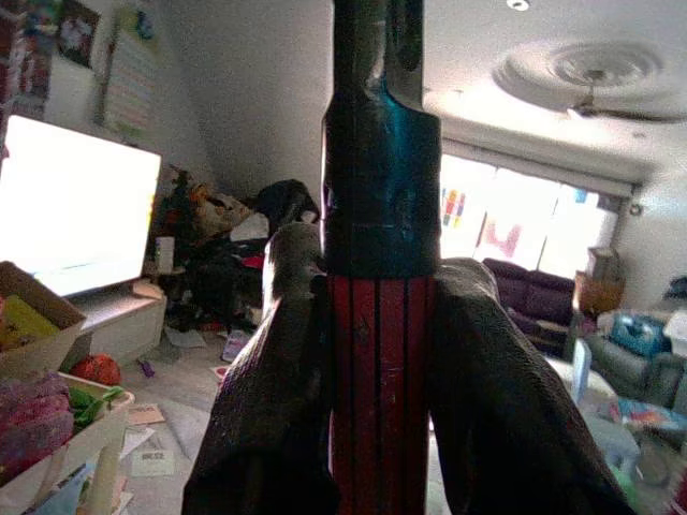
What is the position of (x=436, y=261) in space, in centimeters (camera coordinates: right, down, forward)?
(1.6, 0.1, 7.9)

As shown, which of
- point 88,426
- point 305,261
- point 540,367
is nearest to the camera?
point 540,367

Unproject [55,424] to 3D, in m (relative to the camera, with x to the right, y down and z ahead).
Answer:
(-0.552, 0.318, 0.824)

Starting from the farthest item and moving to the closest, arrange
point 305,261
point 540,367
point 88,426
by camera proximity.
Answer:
point 88,426 > point 305,261 > point 540,367

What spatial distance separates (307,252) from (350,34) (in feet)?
0.130

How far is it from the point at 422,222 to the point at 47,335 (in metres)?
1.169

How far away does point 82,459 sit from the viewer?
2.925ft

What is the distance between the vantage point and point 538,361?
6.5 centimetres

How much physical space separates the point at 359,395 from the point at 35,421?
0.960 metres

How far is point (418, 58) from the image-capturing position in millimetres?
74

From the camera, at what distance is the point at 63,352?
3.240ft

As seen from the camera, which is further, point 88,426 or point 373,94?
point 88,426

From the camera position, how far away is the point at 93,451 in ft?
3.030

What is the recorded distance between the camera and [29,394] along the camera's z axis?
0.820 metres

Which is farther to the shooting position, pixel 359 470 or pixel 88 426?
pixel 88 426

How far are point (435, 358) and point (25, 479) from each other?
3.226 feet

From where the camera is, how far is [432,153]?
74mm

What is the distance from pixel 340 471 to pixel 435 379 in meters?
0.028

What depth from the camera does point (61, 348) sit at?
3.200 ft

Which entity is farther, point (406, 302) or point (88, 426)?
point (88, 426)

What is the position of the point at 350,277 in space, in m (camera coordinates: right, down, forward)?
(0.001, 0.004, 0.076)

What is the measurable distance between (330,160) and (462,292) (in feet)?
0.108

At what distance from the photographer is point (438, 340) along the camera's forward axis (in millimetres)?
77
